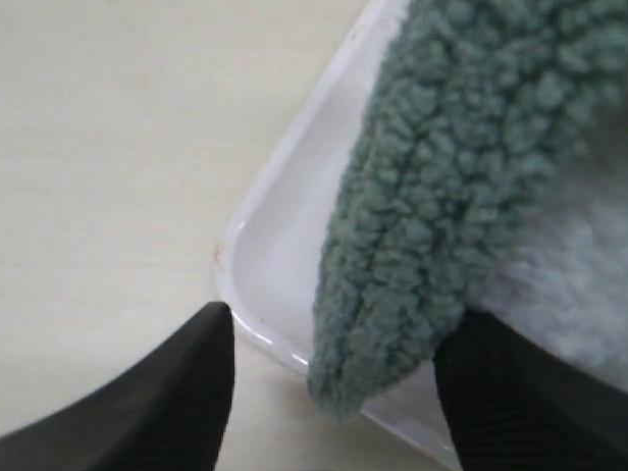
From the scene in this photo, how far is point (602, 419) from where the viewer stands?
0.211 feet

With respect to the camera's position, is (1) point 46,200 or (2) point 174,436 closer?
(2) point 174,436

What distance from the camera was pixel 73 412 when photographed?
0.07m

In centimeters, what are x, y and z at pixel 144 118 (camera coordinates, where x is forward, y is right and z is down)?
(22.0, -7.4, -5.1)

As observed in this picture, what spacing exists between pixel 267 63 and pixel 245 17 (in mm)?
29

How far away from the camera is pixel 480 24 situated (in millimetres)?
69

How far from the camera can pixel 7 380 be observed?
18.8 centimetres

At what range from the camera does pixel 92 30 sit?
9.39 inches

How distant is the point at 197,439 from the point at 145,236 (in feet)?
0.41

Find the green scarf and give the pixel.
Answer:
(427, 187)

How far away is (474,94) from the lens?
0.07m

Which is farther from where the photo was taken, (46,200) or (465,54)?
(46,200)

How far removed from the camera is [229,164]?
0.21 m

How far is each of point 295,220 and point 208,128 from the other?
5.8 centimetres

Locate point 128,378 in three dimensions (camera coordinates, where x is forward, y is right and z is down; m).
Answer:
(0.083, -0.030, 0.023)

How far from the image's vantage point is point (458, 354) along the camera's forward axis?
10.1cm

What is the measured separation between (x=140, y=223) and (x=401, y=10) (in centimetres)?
14.7

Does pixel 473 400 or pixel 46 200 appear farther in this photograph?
pixel 46 200
